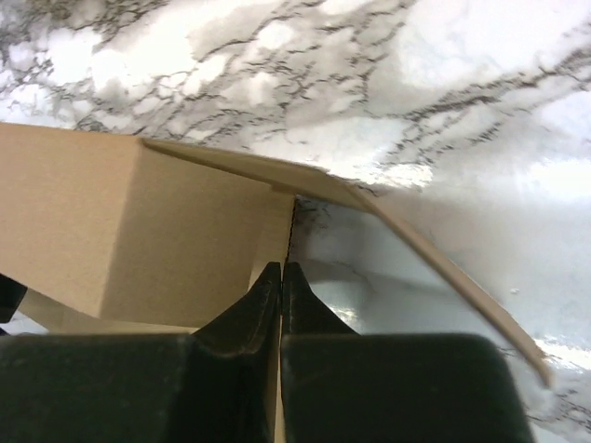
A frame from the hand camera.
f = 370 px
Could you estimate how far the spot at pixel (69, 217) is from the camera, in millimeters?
119 mm
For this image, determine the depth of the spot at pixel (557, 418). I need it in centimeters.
12.8 cm
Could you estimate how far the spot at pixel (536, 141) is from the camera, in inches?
5.1 in
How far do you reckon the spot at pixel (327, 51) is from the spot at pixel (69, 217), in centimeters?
12.6 cm
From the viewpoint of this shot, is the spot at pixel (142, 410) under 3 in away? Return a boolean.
True
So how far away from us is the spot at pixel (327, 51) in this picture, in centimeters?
16.6 cm
